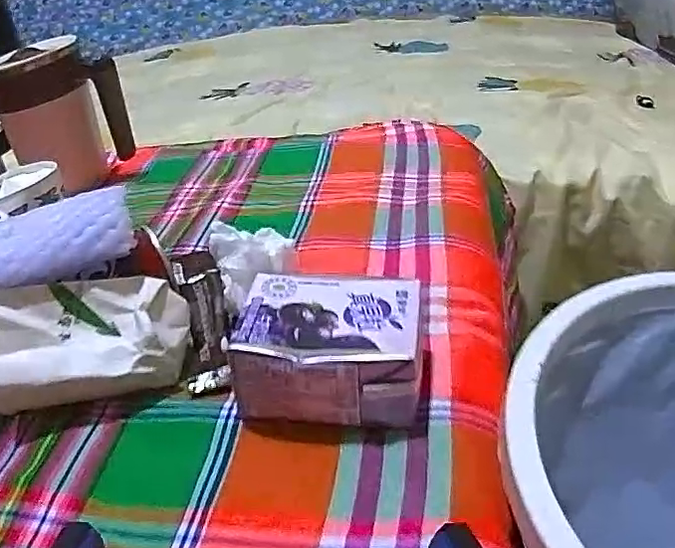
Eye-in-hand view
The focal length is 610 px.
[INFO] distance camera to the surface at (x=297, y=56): 121.9 cm
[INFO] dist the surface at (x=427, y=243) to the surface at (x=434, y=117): 49.9 cm
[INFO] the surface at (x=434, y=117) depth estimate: 79.8 cm
